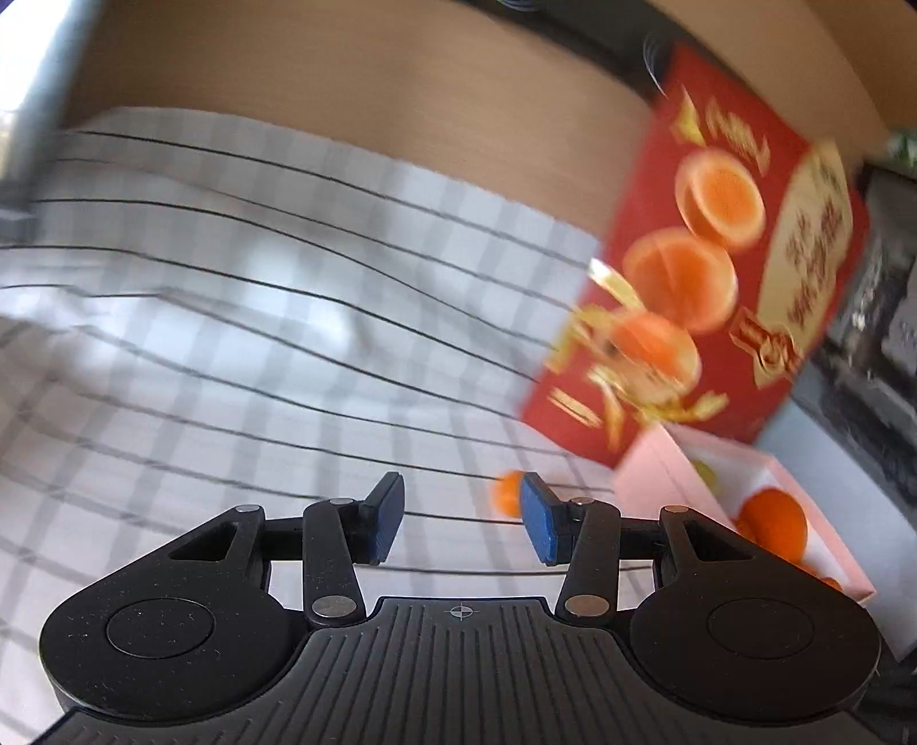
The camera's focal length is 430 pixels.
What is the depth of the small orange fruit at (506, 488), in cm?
27.0
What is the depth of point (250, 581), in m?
0.063
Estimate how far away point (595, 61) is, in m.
0.265
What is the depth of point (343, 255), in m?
0.284
